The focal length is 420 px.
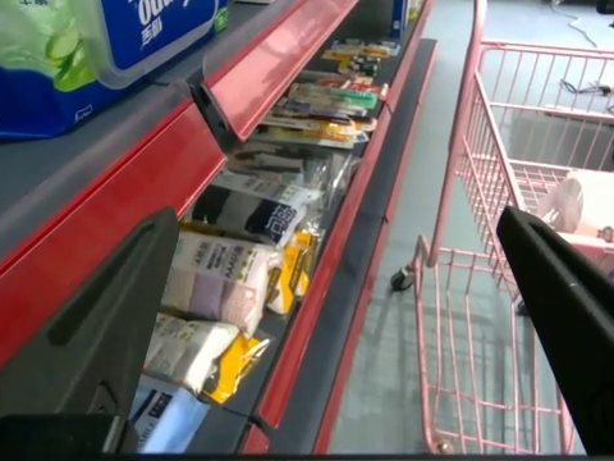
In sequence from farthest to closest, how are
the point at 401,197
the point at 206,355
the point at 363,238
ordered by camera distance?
1. the point at 401,197
2. the point at 363,238
3. the point at 206,355

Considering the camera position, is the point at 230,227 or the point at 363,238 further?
the point at 363,238

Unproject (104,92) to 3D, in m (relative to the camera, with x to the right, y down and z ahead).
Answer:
(-0.096, -0.065, 0.202)

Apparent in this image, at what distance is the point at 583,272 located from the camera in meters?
0.099

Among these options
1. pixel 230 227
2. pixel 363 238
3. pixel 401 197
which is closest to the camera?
pixel 230 227

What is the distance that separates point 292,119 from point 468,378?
0.780 metres

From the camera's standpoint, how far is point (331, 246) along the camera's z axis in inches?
28.98

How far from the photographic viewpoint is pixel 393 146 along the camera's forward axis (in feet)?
5.136

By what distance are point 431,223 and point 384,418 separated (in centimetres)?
69.9

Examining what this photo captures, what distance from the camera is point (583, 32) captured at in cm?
288.4

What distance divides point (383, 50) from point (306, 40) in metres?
1.093

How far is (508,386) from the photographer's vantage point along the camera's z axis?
3.479 feet

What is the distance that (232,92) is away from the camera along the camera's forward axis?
248 millimetres

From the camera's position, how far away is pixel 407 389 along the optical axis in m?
1.060

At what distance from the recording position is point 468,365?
43.20 inches

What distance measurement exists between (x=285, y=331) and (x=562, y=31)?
130.80 inches

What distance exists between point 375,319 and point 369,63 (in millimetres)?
753

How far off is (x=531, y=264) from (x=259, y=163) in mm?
743

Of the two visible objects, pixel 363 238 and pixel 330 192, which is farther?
pixel 363 238

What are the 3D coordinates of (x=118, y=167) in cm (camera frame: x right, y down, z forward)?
(-8.0, -2.7, 18.1)

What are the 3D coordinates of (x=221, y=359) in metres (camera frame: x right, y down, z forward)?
(-0.112, 0.170, 0.557)

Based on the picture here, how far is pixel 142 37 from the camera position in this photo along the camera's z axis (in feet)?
0.683

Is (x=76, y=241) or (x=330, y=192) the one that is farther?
(x=330, y=192)
